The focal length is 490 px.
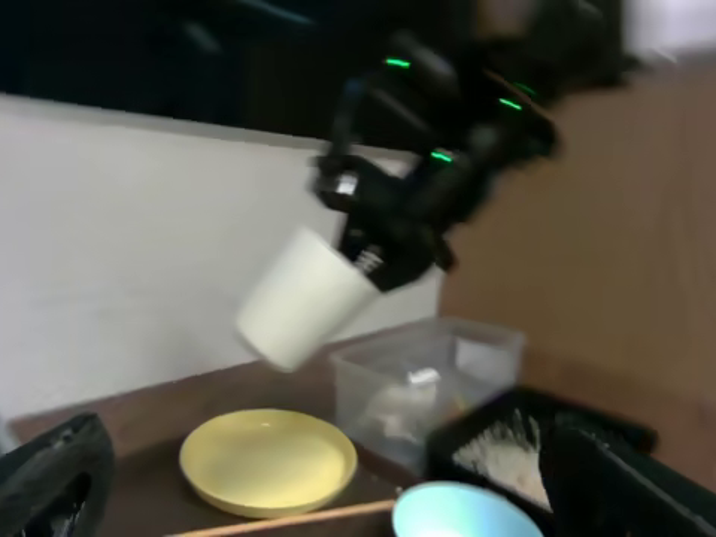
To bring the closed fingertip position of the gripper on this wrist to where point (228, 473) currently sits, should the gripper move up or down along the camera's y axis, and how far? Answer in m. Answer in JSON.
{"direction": "down", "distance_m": 0.178}

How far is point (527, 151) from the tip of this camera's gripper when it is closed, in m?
0.30

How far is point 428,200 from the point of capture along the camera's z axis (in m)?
0.33

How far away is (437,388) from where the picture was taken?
21.71 inches

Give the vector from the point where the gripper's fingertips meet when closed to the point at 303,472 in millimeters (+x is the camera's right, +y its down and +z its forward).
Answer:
(-50, 183, 418)

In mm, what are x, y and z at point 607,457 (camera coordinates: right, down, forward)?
(39, 30, 79)

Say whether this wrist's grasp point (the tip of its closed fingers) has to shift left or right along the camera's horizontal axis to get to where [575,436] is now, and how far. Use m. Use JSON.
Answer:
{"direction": "right", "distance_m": 0.046}

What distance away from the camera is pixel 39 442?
0.07 meters

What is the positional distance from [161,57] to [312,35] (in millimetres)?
274

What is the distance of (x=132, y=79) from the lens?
1.902 feet

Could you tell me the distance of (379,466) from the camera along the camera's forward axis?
539mm

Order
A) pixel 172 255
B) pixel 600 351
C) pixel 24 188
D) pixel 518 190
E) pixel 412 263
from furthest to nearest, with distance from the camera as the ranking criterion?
1. pixel 518 190
2. pixel 600 351
3. pixel 172 255
4. pixel 24 188
5. pixel 412 263

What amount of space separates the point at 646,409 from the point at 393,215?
2.268 feet

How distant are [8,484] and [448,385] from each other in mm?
561

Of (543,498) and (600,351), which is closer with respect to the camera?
(543,498)

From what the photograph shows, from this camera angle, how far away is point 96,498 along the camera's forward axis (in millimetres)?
90

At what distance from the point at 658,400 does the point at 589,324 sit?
15.9 centimetres

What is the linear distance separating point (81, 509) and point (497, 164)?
1.037 feet

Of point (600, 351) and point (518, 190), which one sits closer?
point (600, 351)

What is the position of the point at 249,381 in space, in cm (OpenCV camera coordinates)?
(-16.5, 17.1, 72.7)

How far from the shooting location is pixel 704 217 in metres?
0.79

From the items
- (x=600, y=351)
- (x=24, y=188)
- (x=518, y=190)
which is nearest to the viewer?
(x=24, y=188)

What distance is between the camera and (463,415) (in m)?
0.62

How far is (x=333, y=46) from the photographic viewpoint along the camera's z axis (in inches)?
32.26

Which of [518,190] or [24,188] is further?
[518,190]

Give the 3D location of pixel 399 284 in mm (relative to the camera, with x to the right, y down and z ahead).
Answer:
(28, 11, 348)

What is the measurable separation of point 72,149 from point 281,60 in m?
0.35
